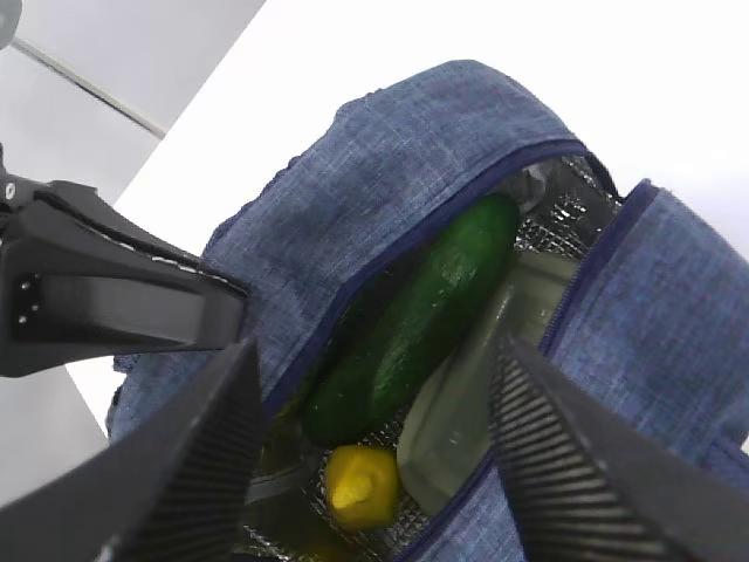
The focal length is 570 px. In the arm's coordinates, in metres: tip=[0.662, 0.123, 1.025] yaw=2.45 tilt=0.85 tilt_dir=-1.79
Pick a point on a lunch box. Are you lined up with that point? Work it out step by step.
Lunch box: at (468, 392)
Going straight down, the gripper lands at: (557, 417)
Offset right in the image: about -0.013 m
Offset up in the image: about 0.006 m
Image right, in the arm's axes = (cos(yaw), sin(yaw)) = (cos(2.45), sin(2.45)) = (-0.770, 0.638)
Image up, in the arm's axes = (-sin(yaw), cos(yaw)) = (-0.638, -0.770)
Move = offset right * image right + offset up * image up = -0.013 * (-0.770, 0.638) + 0.006 * (-0.638, -0.770) = (0.006, -0.013) m
New position = tip + move = (0.662, 0.123) + (0.006, -0.013) = (0.668, 0.110) m
Length of the move = sqrt(0.006^2 + (-0.013)^2) = 0.014 m
Lined up (within 0.02 m)? 0.014 < 0.02, so yes
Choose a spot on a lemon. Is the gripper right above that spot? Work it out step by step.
Lemon: at (354, 482)
Going straight down, the gripper lands at: (557, 417)
Offset right in the image: about -0.065 m
Offset up in the image: about -0.027 m
Image right, in the arm's axes = (cos(yaw), sin(yaw)) = (cos(2.45), sin(2.45)) = (-0.770, 0.638)
Image up, in the arm's axes = (-sin(yaw), cos(yaw)) = (-0.638, -0.770)
Move = offset right * image right + offset up * image up = -0.065 * (-0.770, 0.638) + (-0.027) * (-0.638, -0.770) = (0.067, -0.021) m
New position = tip + move = (0.662, 0.123) + (0.067, -0.021) = (0.729, 0.102) m
Length of the move = sqrt(0.067^2 + (-0.021)^2) = 0.070 m
Lined up (within 0.02 m)? 0.070 >= 0.02, so no
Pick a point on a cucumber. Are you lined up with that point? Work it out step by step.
Cucumber: at (410, 322)
Going straight down, the gripper lands at: (557, 417)
Offset right in the image: about -0.028 m
Offset up in the image: about 0.032 m
Image right, in the arm's axes = (cos(yaw), sin(yaw)) = (cos(2.45), sin(2.45)) = (-0.770, 0.638)
Image up, in the arm's axes = (-sin(yaw), cos(yaw)) = (-0.638, -0.770)
Move = offset right * image right + offset up * image up = -0.028 * (-0.770, 0.638) + 0.032 * (-0.638, -0.770) = (0.001, -0.043) m
New position = tip + move = (0.662, 0.123) + (0.001, -0.043) = (0.663, 0.080) m
Length of the move = sqrt(0.001^2 + (-0.043)^2) = 0.043 m
Lined up (within 0.02 m)? 0.043 >= 0.02, so no
